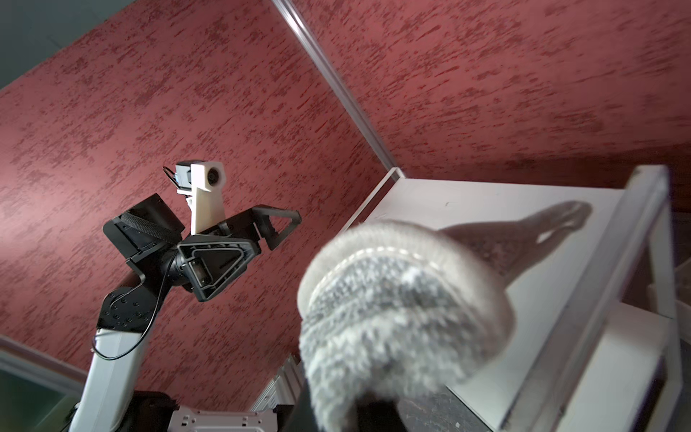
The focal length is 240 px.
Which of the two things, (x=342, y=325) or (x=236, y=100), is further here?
(x=236, y=100)

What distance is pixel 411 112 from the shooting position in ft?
2.33

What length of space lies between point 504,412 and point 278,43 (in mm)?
873

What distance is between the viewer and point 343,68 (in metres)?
0.77

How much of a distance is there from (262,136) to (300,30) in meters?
0.32

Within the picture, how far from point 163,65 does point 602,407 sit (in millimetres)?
951

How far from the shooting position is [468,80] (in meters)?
0.53

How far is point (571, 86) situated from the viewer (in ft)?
1.39

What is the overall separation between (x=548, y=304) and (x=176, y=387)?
913 mm

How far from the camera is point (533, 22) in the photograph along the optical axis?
1.286 ft

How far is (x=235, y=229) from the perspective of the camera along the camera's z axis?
32.0 cm

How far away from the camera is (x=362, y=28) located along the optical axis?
611 mm

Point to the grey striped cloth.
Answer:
(400, 310)

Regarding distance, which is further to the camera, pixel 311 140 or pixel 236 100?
pixel 311 140

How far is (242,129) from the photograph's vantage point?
0.71m

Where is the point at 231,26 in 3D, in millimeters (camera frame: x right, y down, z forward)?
(-303, -476, 667)

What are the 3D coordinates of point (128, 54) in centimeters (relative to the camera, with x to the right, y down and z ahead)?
(-50.6, -34.8, 57.4)

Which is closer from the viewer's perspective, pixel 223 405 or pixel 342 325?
pixel 342 325
